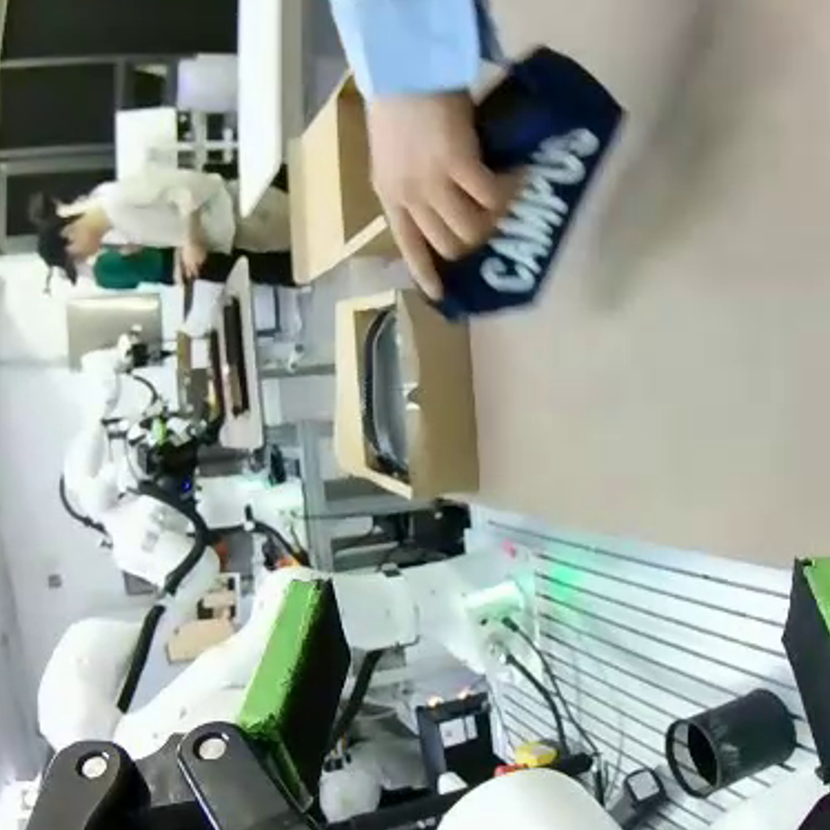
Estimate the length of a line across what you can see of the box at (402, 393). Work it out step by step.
Physical size ≈ 24.3 cm
Edges: (398, 291), (407, 495)
Size in pixels = √((407 - 398)² + (495 - 291)²) = 204 px
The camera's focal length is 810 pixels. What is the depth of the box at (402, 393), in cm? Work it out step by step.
Distance from the camera = focal length × physical size / size in pixels = 810 × 24.3 / 204 = 96.5 cm
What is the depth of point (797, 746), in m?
0.69
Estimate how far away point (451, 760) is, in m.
2.39
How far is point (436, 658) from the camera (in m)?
2.84
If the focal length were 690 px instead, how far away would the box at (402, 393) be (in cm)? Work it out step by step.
Distance from the camera = focal length × physical size / size in pixels = 690 × 24.3 / 204 = 82.2 cm
